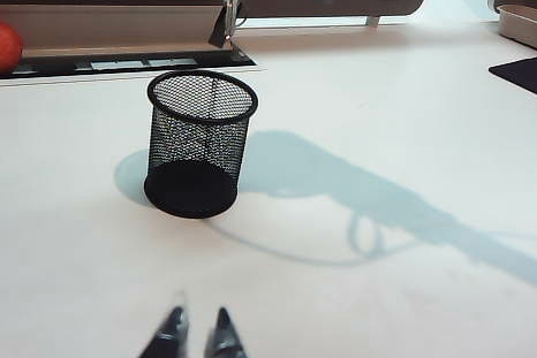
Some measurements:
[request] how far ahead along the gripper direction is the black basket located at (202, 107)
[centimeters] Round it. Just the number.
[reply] 35
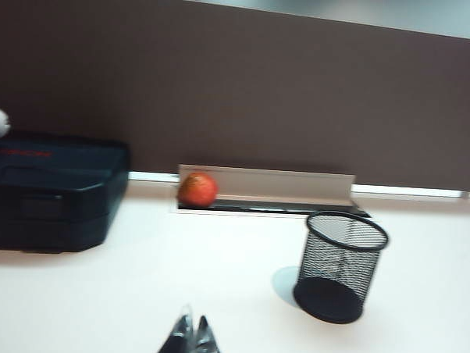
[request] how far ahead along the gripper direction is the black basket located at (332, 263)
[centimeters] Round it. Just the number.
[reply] 23
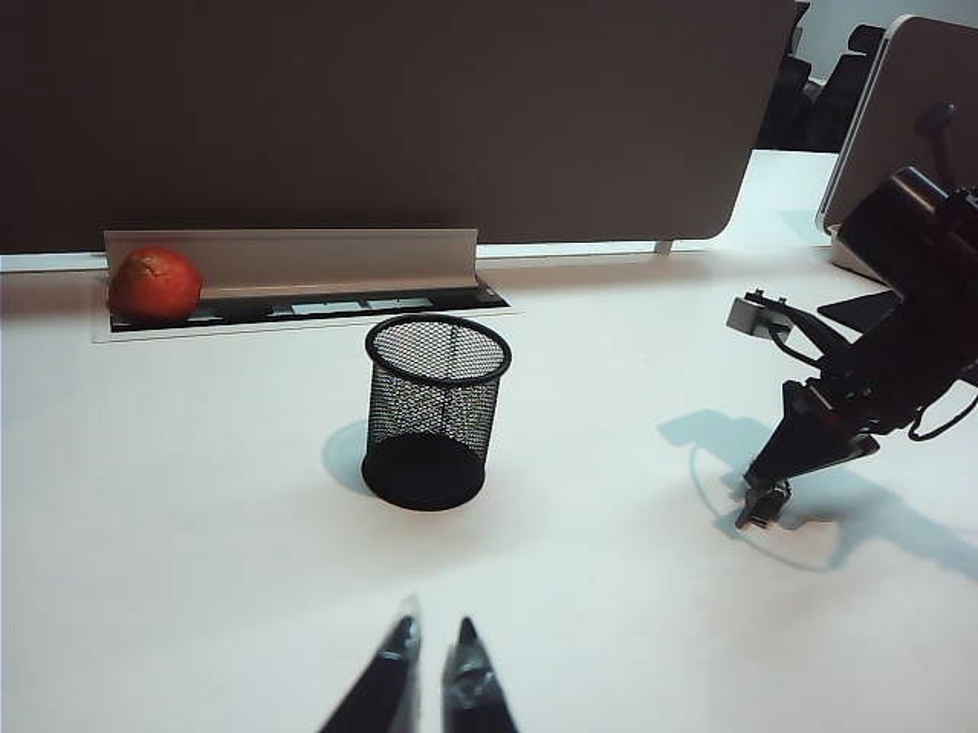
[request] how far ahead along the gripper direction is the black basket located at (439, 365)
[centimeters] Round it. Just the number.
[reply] 35
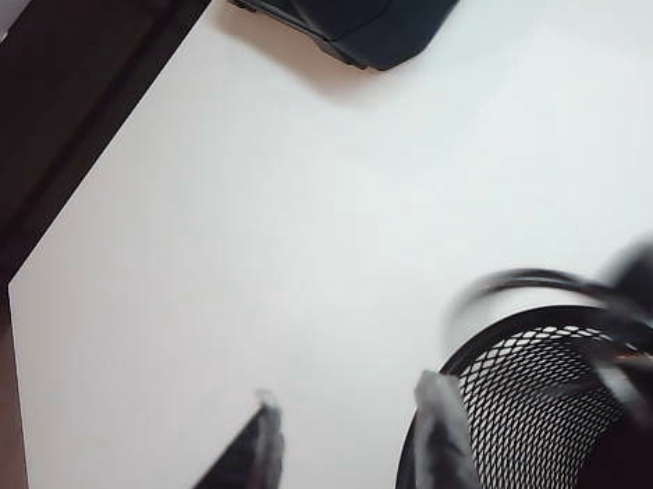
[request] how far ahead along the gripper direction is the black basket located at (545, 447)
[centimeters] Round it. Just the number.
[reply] 7
